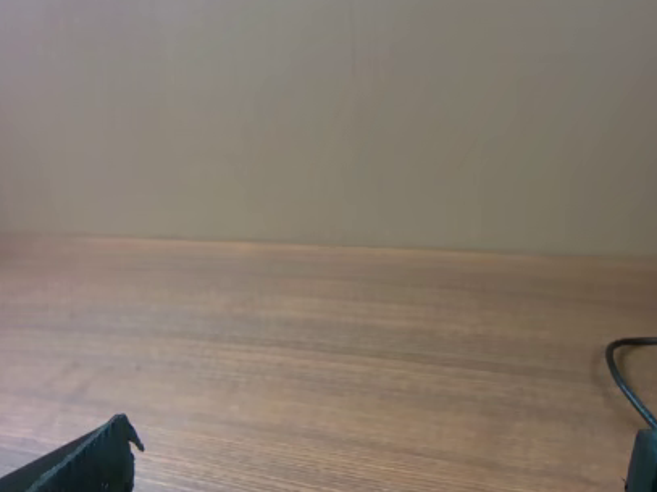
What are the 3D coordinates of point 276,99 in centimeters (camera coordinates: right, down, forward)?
(-5.9, -17.4, 63.7)

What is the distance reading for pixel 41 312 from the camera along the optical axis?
603 millimetres

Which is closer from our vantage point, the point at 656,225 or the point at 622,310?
the point at 622,310

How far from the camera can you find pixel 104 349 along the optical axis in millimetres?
515

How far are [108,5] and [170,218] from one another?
0.895ft

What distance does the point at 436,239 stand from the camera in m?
0.63

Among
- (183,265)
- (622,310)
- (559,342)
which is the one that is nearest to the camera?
(559,342)

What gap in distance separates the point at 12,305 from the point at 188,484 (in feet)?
1.31

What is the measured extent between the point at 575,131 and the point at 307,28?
312mm

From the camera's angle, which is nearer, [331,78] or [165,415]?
[165,415]

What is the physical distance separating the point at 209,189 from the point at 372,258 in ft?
0.81

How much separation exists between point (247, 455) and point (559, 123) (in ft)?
1.44

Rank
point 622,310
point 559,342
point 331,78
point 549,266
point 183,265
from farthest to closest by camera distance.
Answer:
point 183,265 → point 331,78 → point 549,266 → point 622,310 → point 559,342

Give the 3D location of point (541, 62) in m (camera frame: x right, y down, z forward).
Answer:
(0.217, -0.188, 0.516)

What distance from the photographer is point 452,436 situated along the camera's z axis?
0.35 metres

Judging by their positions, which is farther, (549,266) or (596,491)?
(549,266)

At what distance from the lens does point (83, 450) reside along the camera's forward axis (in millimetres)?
84

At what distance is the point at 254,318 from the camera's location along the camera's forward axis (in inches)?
20.95

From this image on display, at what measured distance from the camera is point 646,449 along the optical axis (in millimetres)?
86

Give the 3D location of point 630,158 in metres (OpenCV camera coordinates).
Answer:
(0.316, -0.092, 0.518)

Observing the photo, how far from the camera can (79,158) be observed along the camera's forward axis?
78.0cm

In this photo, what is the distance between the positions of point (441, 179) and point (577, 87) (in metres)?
0.17

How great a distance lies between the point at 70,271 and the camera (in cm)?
70.4
